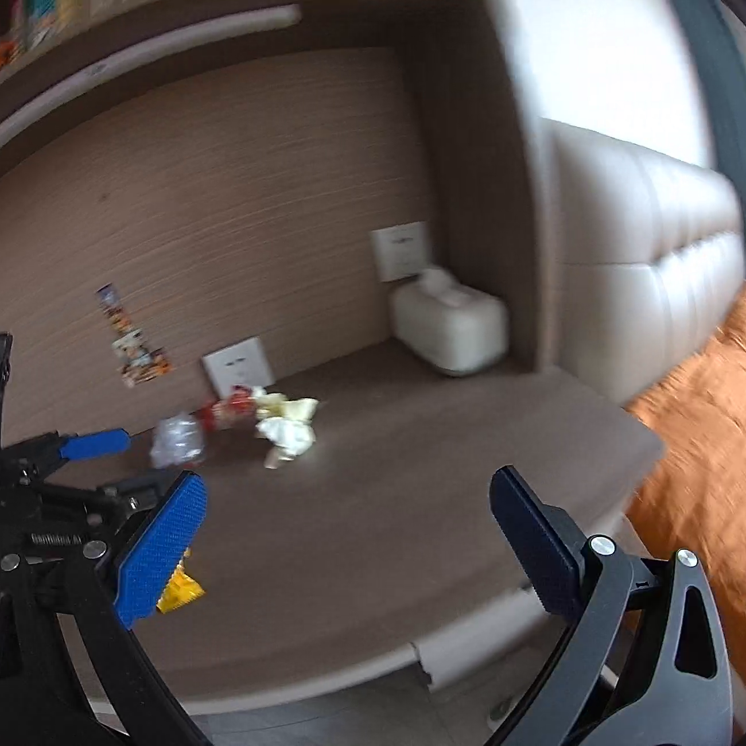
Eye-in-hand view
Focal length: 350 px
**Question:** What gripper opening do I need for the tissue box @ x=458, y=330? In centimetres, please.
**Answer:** 10.9

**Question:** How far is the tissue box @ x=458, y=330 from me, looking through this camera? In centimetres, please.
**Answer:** 42.1

